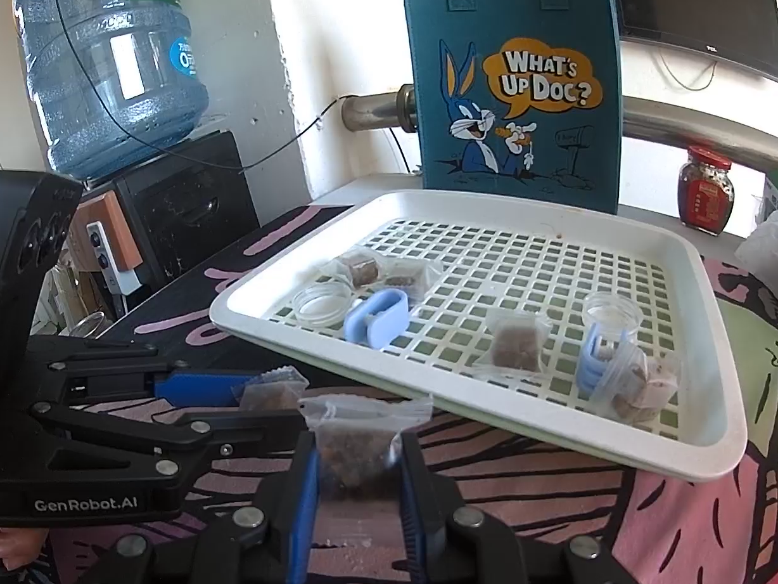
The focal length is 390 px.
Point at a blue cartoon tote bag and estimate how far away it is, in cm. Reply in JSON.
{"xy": [516, 63], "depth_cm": 33.5}
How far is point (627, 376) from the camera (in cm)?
13.8
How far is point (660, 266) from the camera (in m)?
0.249
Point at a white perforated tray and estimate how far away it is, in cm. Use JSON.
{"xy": [519, 255], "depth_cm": 28.9}
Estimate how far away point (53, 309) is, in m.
1.301
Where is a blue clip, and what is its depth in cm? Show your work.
Pixel: (379, 321)
Endpoints: (365, 301), (392, 340)
Size in pixels = sqrt((392 - 365)**2 + (340 - 301)**2) = 47 px
True size ~ 2.8 cm
Distance from the camera = focal length * true size / size in pixels = 390 * 2.8 / 47 = 23.2 cm
